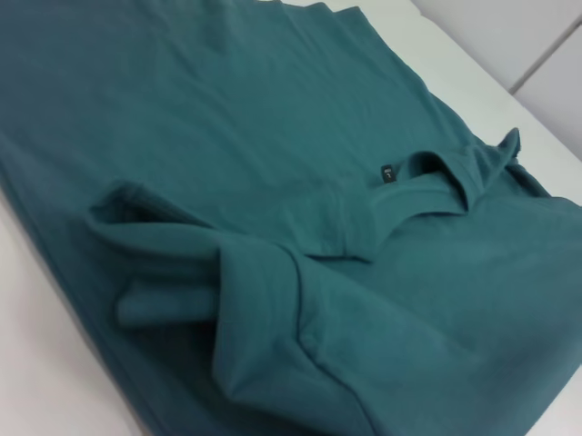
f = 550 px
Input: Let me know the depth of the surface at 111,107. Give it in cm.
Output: The surface at 111,107 is at a depth of 32.9 centimetres.
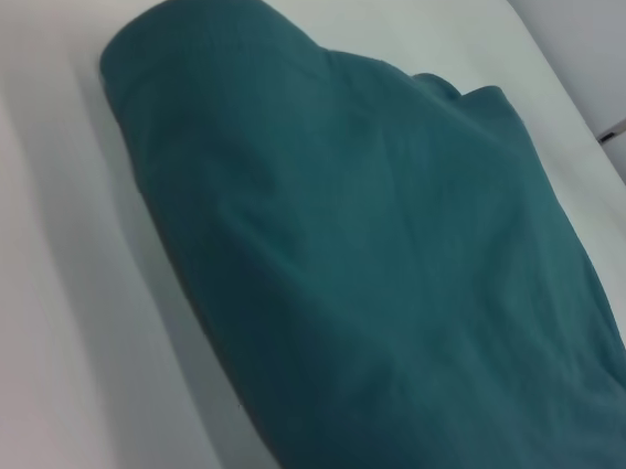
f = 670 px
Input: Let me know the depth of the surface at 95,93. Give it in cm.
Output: The surface at 95,93 is at a depth of 23.5 centimetres.
